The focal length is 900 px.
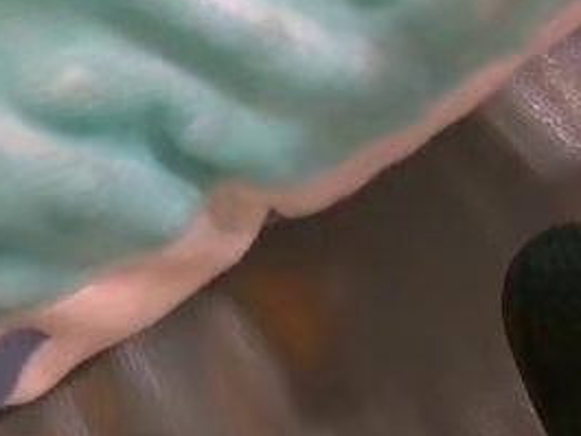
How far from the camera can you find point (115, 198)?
10.9 centimetres

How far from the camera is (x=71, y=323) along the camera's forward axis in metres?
0.12

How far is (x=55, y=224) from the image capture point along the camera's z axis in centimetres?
10.6

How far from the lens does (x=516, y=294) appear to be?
107 mm

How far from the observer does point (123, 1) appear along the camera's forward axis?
0.327 feet

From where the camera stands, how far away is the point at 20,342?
123 millimetres

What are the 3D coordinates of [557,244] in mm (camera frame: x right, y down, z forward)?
(29, 3, 103)

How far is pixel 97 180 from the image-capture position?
10.6 cm

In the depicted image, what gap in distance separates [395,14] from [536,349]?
0.152ft

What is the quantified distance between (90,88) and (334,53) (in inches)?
1.30

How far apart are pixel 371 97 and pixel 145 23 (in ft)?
0.12

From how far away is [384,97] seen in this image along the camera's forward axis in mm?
126

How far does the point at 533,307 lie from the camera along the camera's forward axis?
4.06 inches

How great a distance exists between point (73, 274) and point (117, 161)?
0.72 inches

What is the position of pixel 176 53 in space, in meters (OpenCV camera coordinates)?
(-0.013, -0.019, 0.104)

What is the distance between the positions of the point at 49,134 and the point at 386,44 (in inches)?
1.86

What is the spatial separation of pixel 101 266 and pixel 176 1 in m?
0.04

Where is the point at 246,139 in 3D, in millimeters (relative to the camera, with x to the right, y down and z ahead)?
(-6, -10, 117)
